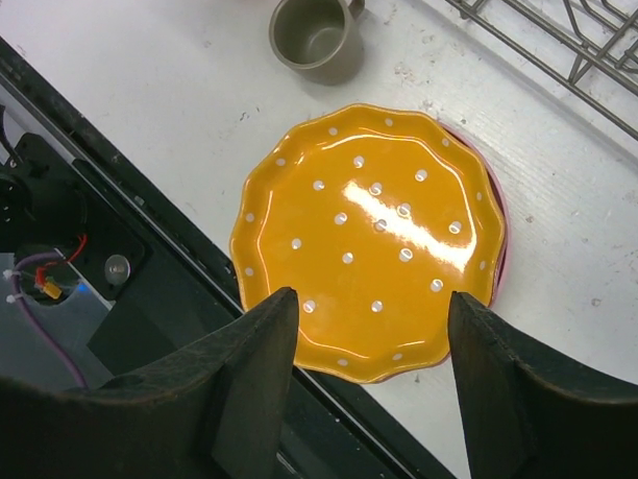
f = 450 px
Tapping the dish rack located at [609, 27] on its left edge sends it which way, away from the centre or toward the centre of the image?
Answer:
away from the centre
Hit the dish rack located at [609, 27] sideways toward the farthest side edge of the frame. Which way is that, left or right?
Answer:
left
